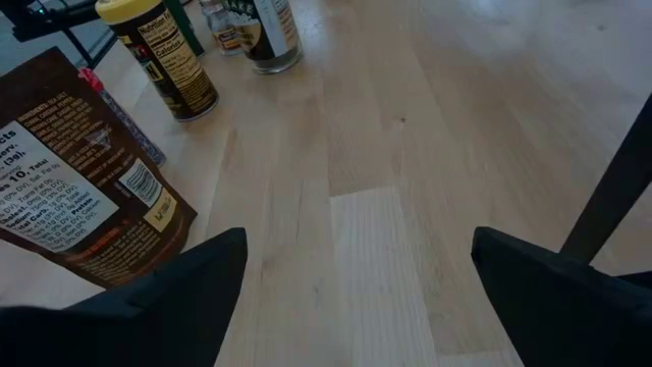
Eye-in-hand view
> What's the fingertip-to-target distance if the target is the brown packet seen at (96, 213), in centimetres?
About 14.6 centimetres straight-line.
